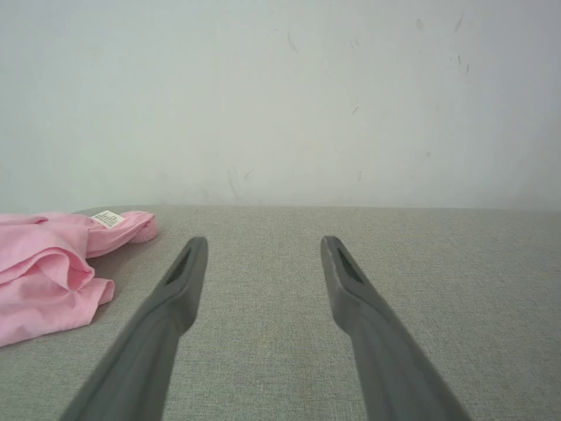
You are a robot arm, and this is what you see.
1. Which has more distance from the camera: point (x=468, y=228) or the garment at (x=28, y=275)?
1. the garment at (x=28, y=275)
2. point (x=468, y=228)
2. point (x=468, y=228)
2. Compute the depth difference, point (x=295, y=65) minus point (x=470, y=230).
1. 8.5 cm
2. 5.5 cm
1. 8.5 cm
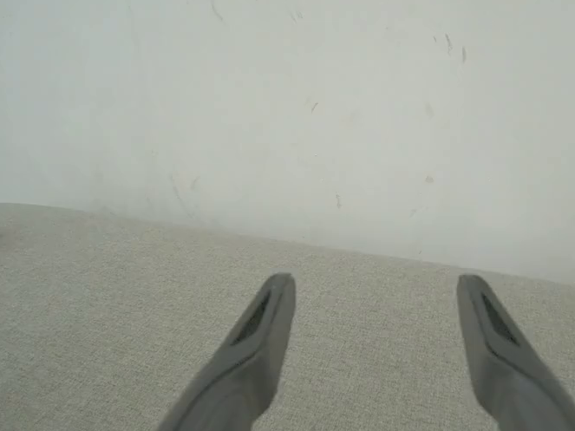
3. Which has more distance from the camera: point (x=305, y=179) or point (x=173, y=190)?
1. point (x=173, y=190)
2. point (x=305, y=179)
1. point (x=173, y=190)
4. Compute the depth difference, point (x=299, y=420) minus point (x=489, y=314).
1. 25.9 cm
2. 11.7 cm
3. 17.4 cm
3. 17.4 cm
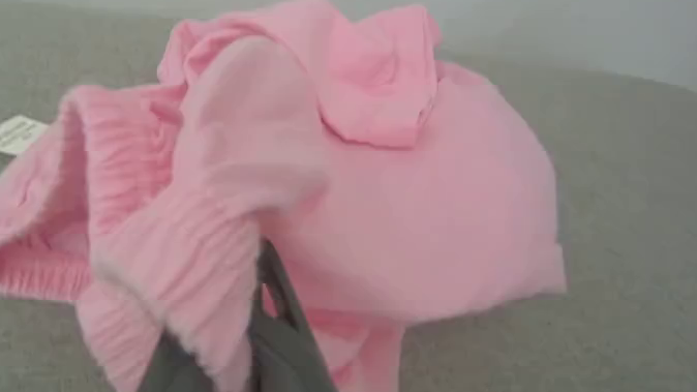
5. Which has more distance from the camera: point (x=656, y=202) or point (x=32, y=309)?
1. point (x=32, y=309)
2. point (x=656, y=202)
2. point (x=656, y=202)
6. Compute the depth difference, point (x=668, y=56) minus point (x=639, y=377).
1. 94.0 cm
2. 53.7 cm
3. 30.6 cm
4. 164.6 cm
2. 53.7 cm
